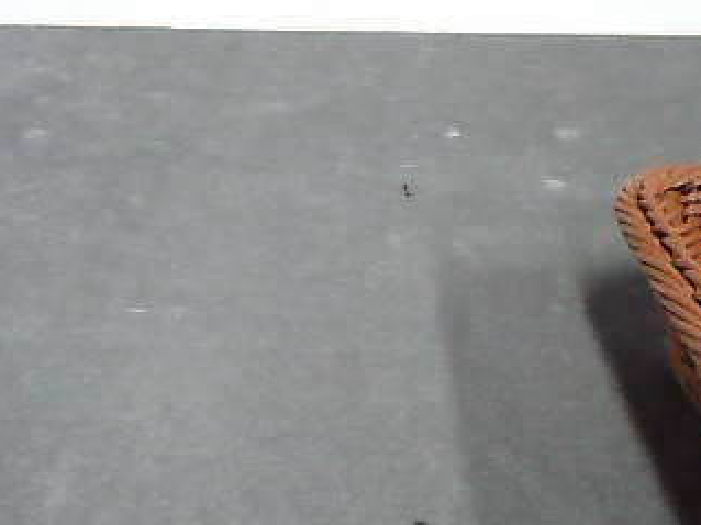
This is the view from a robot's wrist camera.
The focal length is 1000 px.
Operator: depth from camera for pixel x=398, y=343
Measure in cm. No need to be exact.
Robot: 39 cm.
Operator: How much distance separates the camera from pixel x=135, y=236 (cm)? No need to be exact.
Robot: 47 cm.
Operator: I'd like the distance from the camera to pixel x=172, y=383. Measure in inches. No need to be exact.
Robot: 14 in.
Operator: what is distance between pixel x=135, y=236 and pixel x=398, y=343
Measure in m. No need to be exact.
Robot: 0.15 m.
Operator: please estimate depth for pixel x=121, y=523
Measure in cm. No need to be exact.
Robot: 30 cm.
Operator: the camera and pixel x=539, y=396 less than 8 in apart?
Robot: No.
